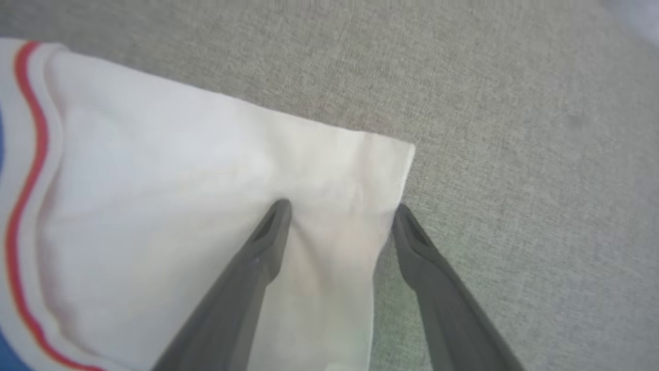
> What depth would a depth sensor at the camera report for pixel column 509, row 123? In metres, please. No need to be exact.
0.11
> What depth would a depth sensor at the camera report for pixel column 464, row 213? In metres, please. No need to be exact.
0.10
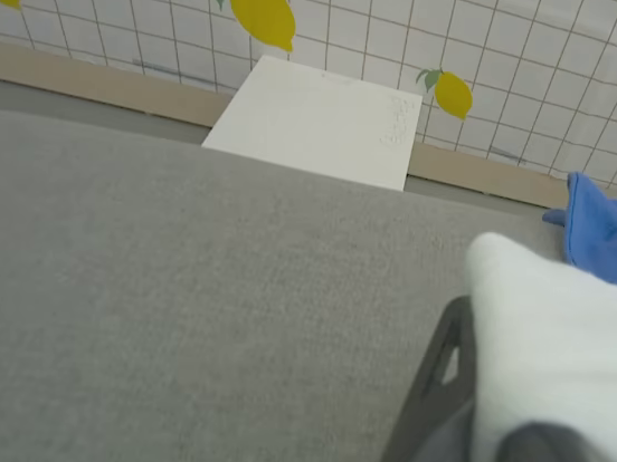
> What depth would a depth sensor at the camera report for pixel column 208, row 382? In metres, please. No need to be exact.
0.19
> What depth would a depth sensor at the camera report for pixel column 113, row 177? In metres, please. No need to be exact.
0.28
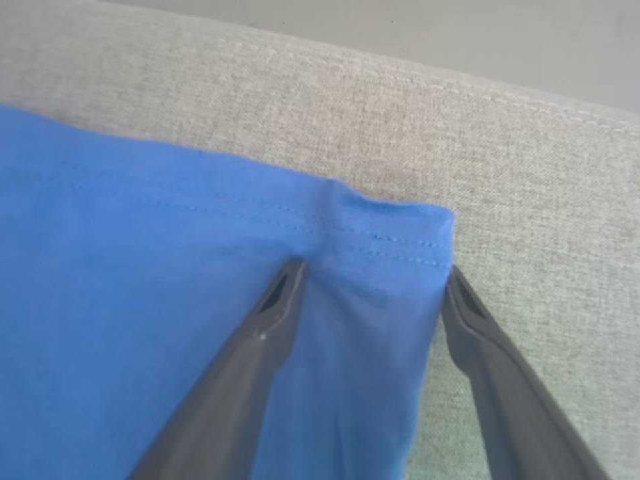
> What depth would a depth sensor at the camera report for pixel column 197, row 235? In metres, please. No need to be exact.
0.11
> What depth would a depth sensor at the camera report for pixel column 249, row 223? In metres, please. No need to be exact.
0.11
